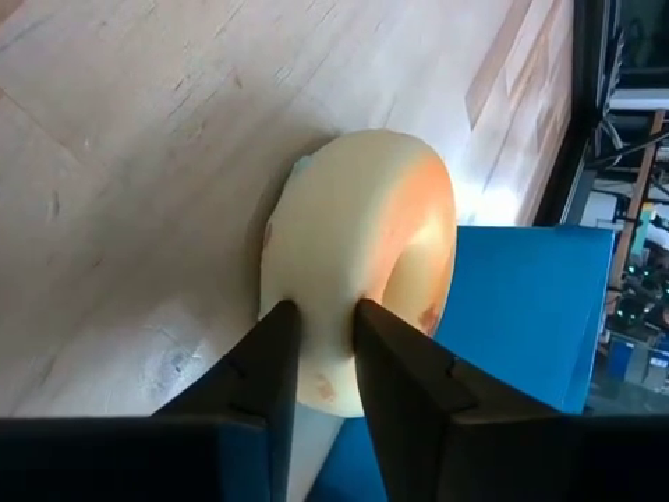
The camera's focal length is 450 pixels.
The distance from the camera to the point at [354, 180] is ten centimetres.
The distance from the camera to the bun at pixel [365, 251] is nine centimetres.
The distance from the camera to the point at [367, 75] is thirteen centimetres.
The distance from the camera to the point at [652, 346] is two hundred seventy centimetres.
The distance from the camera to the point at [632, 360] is two hundred seventy-seven centimetres.
